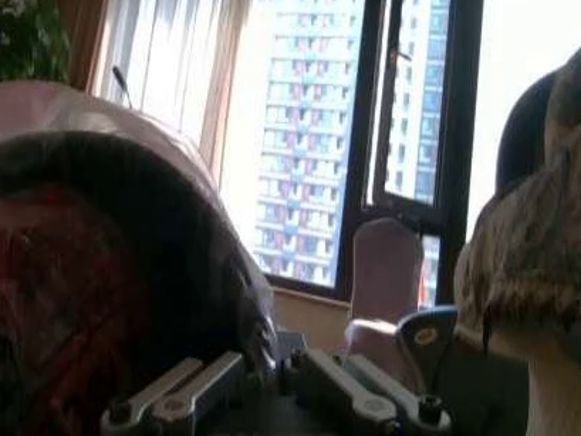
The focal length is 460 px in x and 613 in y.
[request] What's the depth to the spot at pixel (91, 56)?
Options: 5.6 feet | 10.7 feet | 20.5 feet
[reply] 10.7 feet
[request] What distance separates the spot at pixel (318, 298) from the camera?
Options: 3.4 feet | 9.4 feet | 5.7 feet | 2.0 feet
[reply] 9.4 feet
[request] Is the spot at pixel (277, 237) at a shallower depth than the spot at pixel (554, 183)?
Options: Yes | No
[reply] No
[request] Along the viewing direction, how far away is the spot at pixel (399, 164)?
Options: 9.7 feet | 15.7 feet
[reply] 9.7 feet
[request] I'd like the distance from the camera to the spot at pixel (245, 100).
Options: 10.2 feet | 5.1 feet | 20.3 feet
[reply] 10.2 feet
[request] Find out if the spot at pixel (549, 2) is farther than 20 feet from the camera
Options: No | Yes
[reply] No
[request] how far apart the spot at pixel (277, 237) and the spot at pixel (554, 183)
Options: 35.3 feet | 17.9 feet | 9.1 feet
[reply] 9.1 feet
